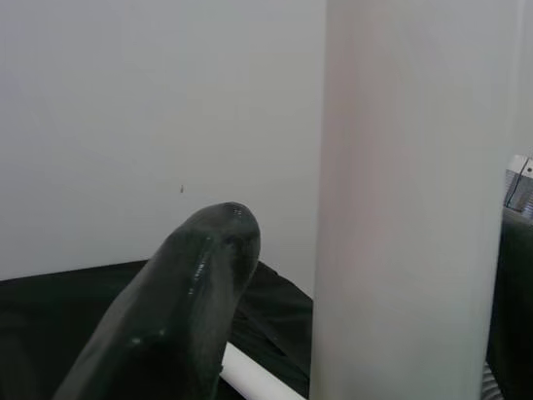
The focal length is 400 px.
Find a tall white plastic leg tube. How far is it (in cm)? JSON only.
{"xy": [424, 37], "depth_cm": 5.9}
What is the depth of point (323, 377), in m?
0.071
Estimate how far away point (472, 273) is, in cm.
6.4
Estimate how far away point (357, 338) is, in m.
0.066
